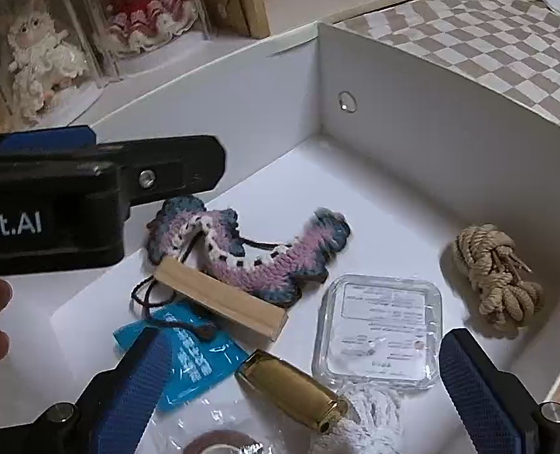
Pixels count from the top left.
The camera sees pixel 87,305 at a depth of 27.1 centimetres.
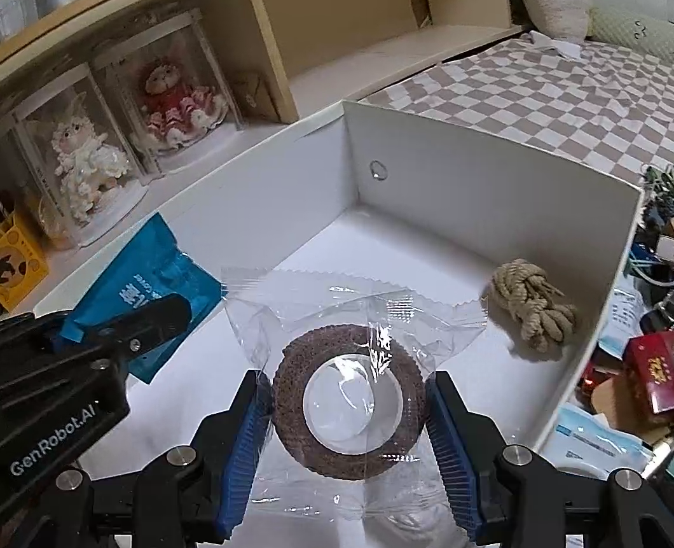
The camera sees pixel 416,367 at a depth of 11.1 centimetres.
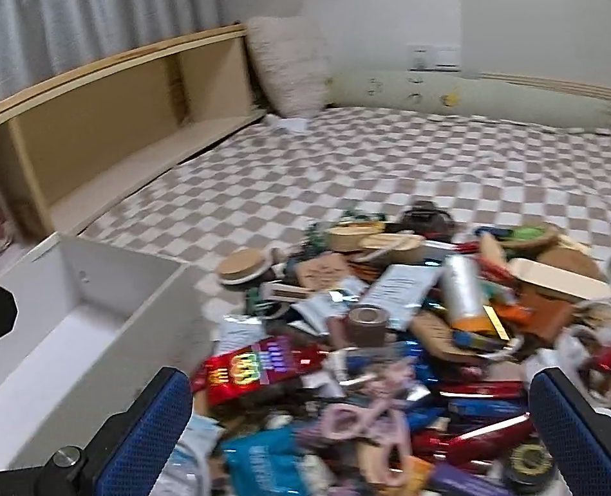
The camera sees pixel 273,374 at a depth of 32.9 centimetres.
